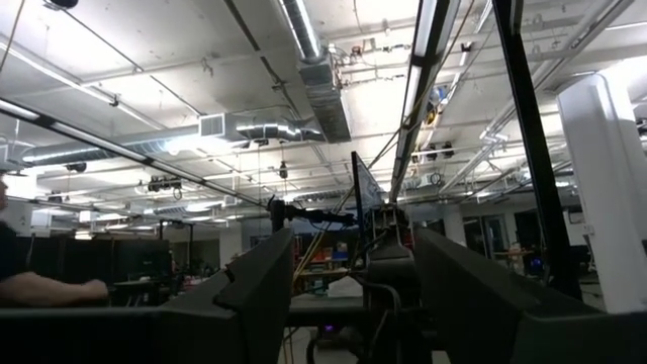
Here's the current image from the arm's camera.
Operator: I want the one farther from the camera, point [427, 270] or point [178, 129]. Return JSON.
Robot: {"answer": "point [178, 129]"}
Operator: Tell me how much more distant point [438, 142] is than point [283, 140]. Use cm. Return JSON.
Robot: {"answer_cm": 117}
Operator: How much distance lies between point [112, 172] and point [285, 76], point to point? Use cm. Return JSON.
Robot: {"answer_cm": 323}
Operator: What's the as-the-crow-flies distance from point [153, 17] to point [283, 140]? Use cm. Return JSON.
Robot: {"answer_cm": 157}
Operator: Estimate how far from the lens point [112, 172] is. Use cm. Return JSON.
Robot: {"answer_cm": 467}
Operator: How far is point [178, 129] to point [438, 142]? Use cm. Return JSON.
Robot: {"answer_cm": 338}
